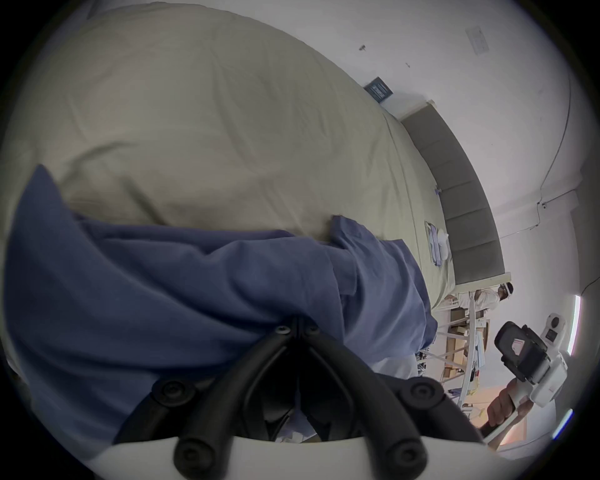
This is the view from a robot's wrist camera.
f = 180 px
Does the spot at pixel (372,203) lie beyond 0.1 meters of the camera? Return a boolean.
true

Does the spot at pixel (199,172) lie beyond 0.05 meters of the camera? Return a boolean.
true

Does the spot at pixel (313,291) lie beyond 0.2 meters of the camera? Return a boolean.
false

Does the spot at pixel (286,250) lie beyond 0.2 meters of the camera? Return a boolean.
false

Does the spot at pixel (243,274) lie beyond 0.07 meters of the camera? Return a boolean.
true

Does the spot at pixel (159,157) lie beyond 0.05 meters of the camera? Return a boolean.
true

